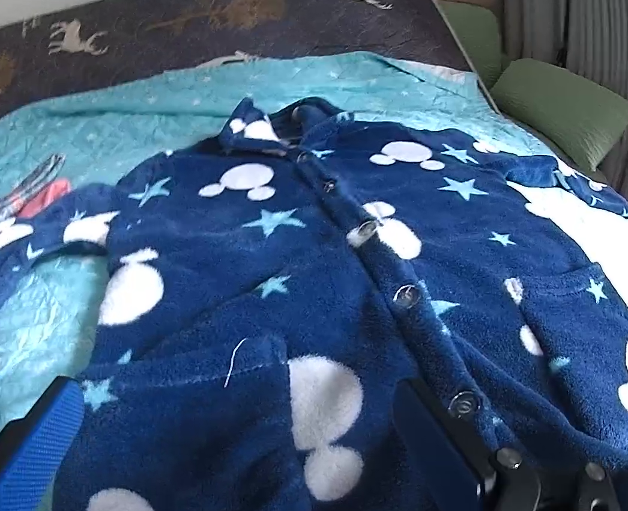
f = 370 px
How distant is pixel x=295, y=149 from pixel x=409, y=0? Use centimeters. 112.2 centimeters or so.
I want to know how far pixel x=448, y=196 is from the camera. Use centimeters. 35.1 centimeters, roughly.
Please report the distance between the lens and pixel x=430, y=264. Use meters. It's about 0.264 meters away.
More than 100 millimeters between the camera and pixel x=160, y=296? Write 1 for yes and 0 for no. 1
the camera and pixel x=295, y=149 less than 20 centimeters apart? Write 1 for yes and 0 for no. 0
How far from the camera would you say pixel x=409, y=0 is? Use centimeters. Estimated at 108.5 centimeters.
